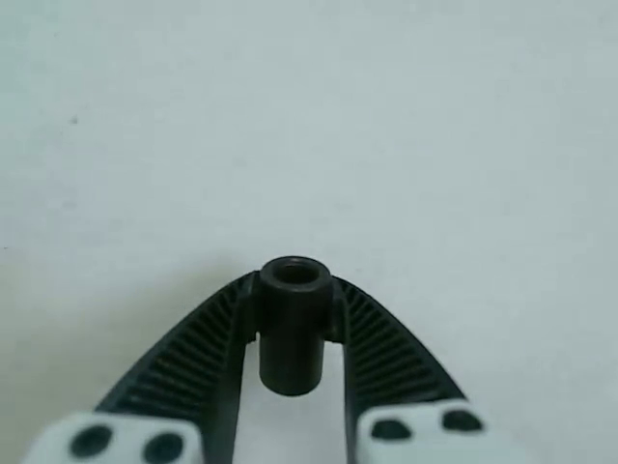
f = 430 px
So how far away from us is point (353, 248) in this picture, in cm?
17.0 centimeters
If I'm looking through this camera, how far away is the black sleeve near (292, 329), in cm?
11.9 centimeters
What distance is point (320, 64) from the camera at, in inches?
6.7 inches
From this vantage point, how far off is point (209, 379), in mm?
92 millimeters
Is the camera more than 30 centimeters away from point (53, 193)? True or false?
false
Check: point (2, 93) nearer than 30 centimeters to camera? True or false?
true
